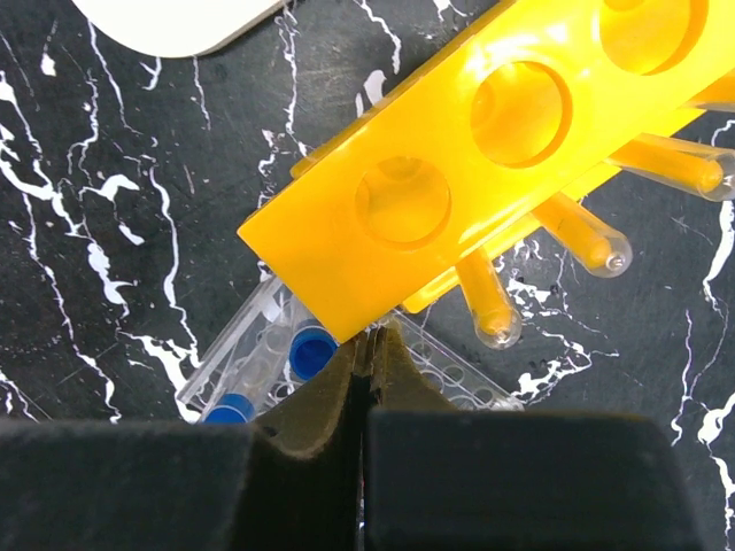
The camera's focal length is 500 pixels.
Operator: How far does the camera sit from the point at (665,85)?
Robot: Somewhere near 10.1 cm.
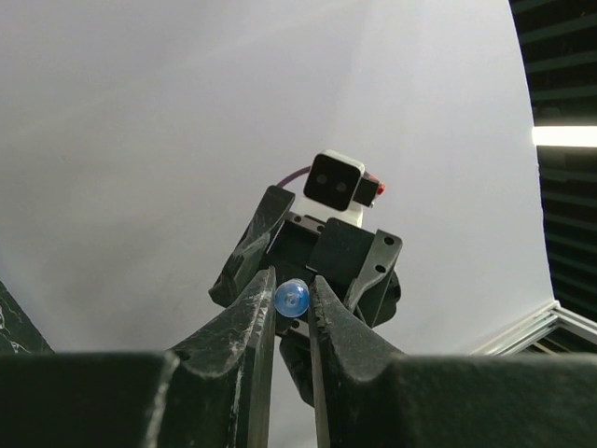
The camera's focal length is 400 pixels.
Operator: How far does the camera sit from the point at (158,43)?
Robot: Somewhere near 58.8 cm.
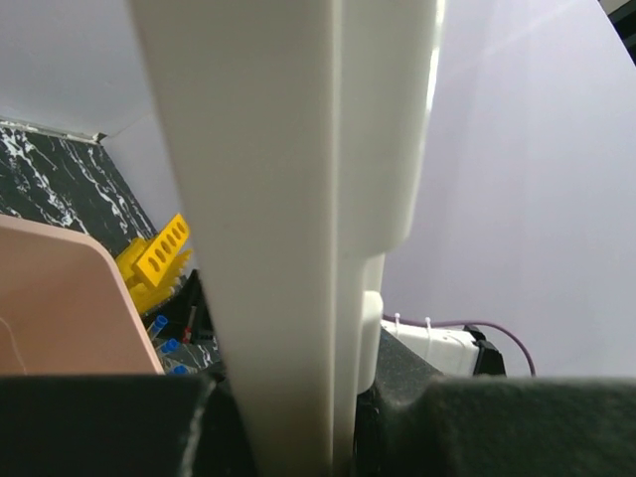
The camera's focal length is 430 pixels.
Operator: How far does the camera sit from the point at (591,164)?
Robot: Somewhere near 82.0 cm.
